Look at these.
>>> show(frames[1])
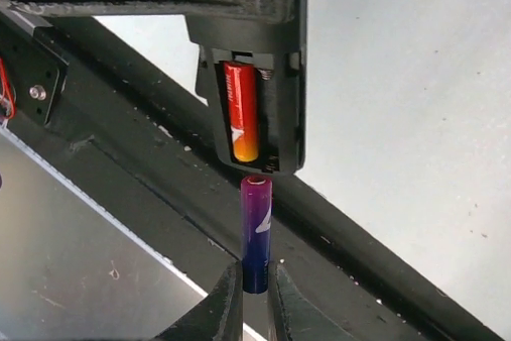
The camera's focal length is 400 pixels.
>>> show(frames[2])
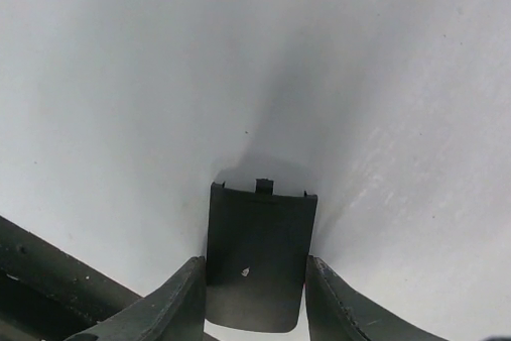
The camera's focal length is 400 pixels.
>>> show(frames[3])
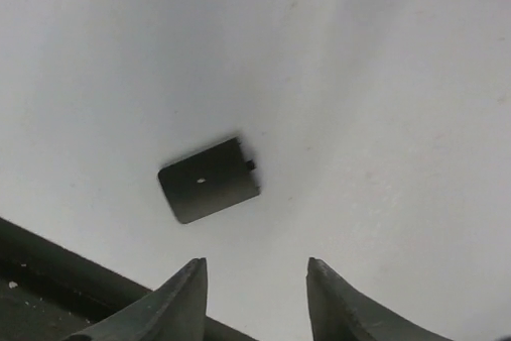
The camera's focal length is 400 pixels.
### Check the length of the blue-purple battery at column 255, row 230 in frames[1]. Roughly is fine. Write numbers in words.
Forty-three millimetres

